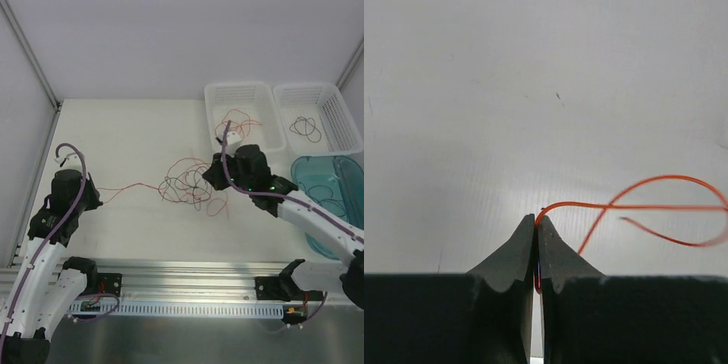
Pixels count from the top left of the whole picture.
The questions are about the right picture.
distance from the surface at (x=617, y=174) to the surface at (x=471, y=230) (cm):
16.7
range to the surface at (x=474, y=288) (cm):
3.2
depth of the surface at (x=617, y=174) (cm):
32.6
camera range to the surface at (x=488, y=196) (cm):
29.8
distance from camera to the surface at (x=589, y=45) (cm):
32.5
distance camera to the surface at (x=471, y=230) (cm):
29.4
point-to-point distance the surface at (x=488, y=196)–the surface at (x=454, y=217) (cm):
3.9
